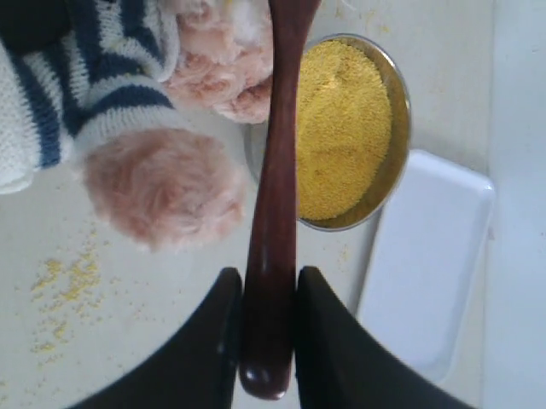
Taking depth into account, the spot at (x=527, y=268) and the spot at (x=365, y=85) are 357 mm apart.
The spot at (x=458, y=62) sits 469 mm from the camera.
The estimated distance from the spot at (x=199, y=272) to the spot at (x=457, y=335) is 374 mm.
The direct distance between the spot at (x=458, y=62) and the spot at (x=340, y=335) works out to 463 mm.
